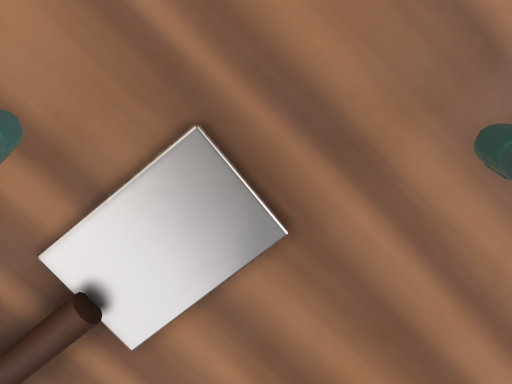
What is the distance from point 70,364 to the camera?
8.49 inches

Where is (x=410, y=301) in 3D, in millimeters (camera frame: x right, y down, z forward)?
(69, 49, 211)

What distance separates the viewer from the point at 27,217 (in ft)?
0.648

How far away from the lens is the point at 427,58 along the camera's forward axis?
0.185 metres

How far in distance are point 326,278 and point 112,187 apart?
3.91 inches

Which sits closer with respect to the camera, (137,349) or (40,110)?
(40,110)

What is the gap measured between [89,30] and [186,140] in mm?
55

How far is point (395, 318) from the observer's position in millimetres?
213

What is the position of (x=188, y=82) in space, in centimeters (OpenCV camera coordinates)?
(-2.6, -4.3, 18.5)

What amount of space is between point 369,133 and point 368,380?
0.380 feet

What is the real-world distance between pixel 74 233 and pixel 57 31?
80 mm

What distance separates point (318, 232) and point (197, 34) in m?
0.094

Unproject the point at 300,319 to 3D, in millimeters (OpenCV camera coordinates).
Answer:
(20, 57, 212)

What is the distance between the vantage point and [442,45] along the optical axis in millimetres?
184

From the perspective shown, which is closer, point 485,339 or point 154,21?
point 154,21

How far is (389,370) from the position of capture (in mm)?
220

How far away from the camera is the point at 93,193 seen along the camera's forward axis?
0.196 m

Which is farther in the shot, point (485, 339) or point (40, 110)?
point (485, 339)

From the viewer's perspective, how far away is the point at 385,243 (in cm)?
20.4

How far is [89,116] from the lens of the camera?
188 mm

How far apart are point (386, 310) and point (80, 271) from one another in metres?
0.135
